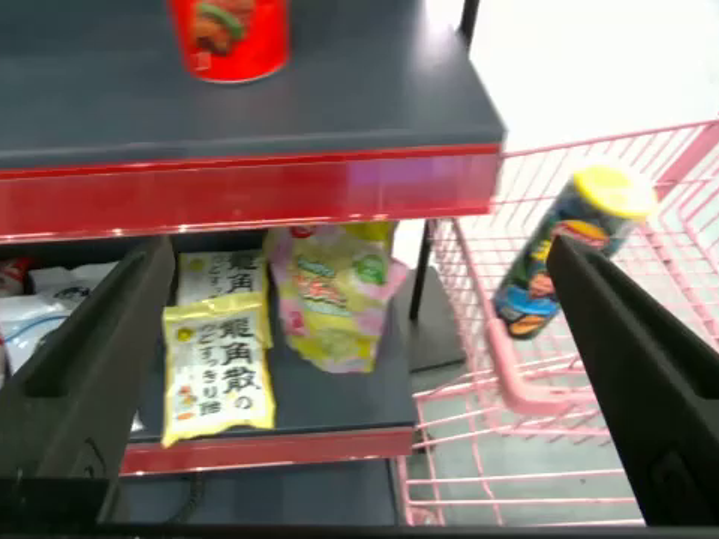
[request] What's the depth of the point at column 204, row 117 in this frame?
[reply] Around 23.3cm.
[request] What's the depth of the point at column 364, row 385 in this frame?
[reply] Around 55.7cm.
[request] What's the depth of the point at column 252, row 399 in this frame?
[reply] Around 52.9cm.
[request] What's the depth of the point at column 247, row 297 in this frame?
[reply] Around 60.2cm.
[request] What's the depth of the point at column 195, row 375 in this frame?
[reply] Around 53.8cm.
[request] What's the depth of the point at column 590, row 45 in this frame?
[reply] Around 221.7cm.
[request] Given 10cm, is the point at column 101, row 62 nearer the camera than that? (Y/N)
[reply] N.
